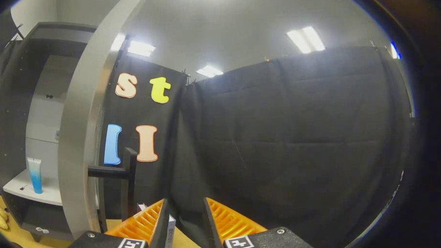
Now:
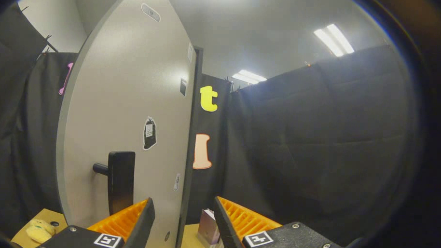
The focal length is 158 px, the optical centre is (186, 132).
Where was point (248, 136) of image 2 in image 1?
[198, 131]
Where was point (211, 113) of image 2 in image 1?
[161, 104]
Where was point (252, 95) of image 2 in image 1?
[206, 88]
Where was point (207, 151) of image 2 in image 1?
[153, 144]
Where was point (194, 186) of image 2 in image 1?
[141, 180]
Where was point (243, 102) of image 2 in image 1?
[196, 95]
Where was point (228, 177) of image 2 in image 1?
[176, 173]
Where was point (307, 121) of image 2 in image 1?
[260, 117]
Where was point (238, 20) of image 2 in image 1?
[208, 15]
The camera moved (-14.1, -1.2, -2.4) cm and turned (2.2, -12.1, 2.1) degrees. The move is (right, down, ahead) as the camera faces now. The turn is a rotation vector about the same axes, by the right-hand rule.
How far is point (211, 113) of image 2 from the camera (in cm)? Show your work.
Match in image 1: (161, 104)
Lens distortion: too large to triangulate
Depth by eye ≈ 125.5 cm
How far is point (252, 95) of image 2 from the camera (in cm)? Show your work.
Match in image 1: (206, 88)
Lens distortion: too large to triangulate
Depth by eye ≈ 111.8 cm
